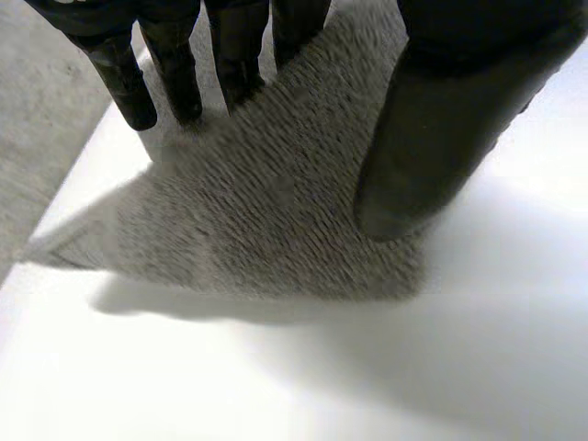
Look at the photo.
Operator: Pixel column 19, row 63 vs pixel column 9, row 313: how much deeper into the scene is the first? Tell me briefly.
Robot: Roughly 5.3 inches farther from the camera.
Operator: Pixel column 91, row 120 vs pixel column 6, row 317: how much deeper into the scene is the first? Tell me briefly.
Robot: Roughly 8.3 inches farther from the camera.
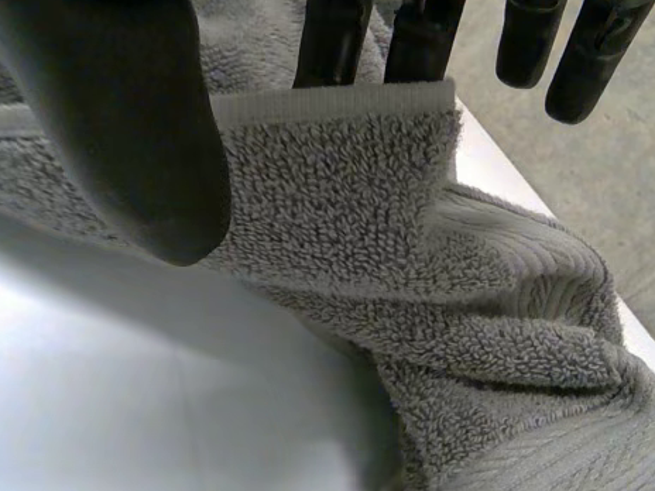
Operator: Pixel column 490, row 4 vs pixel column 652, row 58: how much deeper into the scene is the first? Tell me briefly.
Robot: Roughly 7.8 inches farther from the camera.
